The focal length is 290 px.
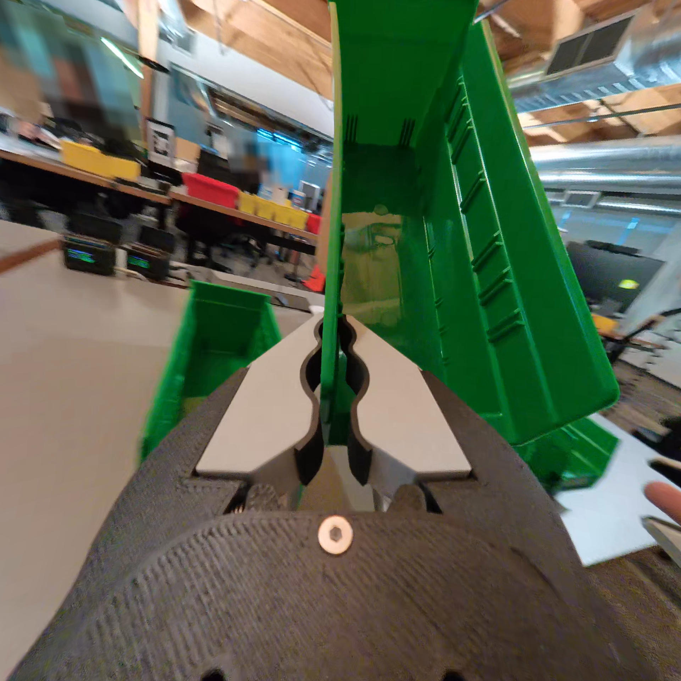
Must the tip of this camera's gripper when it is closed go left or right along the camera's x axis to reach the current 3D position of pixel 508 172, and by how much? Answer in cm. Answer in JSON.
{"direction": "right", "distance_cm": 9.6}

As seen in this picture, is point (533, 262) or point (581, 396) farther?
point (533, 262)

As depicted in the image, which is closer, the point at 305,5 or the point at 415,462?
the point at 415,462

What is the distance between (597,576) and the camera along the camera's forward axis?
1171 mm

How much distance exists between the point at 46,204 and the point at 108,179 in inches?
18.13

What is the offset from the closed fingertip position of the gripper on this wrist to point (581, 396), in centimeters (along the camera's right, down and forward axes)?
(9.9, 3.8, -3.5)

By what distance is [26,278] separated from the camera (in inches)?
17.40

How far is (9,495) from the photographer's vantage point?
0.20 meters

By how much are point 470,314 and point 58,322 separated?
497 mm

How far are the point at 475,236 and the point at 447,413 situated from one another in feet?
0.50

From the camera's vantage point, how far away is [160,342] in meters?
0.41

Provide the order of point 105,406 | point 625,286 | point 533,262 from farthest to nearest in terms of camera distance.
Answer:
point 625,286 > point 105,406 > point 533,262

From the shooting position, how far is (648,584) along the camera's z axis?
121.9cm

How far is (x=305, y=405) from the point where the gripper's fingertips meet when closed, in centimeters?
8.0

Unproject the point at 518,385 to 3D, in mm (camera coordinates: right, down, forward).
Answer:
(90, 22, 144)

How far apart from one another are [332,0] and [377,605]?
0.31m

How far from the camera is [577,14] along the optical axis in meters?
2.89

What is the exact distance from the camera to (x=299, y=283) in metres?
3.54

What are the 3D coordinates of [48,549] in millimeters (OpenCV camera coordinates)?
(-187, 134, 183)

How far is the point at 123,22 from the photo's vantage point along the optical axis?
4449 millimetres

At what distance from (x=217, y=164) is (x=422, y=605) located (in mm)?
3084

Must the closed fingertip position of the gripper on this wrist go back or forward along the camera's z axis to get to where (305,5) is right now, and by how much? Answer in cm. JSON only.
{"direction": "forward", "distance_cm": 389.0}

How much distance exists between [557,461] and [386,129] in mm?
415

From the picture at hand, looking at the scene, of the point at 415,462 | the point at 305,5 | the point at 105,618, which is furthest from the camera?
the point at 305,5

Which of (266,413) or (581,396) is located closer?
(266,413)

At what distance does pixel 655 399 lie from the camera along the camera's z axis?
4100mm

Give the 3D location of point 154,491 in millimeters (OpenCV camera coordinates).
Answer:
(-39, 32, 60)
